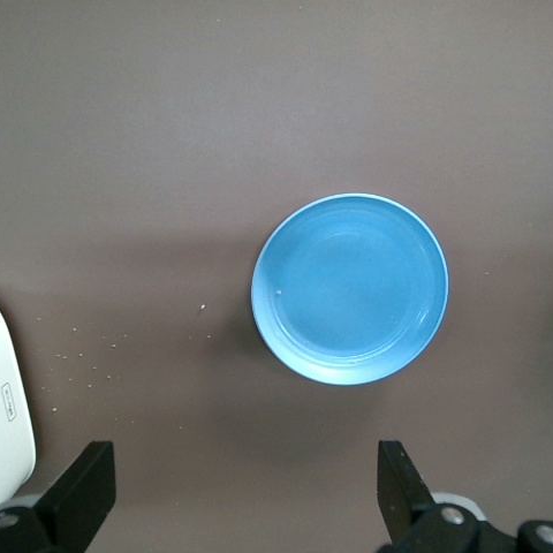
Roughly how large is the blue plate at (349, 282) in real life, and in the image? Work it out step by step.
Physical size ≈ 19.8 cm
Opposite edges: (251, 289), (447, 289)
Size in the image = 447 − 251 = 196 px
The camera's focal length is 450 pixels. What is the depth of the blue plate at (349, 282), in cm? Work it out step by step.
Distance from the camera = focal length × physical size ÷ size in the image = 450 × 19.8 ÷ 196 = 45.5 cm
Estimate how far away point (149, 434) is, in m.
0.50
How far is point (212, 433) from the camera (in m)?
0.50
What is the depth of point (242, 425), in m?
0.50
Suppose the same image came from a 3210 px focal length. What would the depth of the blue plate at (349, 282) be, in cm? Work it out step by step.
Distance from the camera = focal length × physical size ÷ size in the image = 3210 × 19.8 ÷ 196 = 324.3 cm
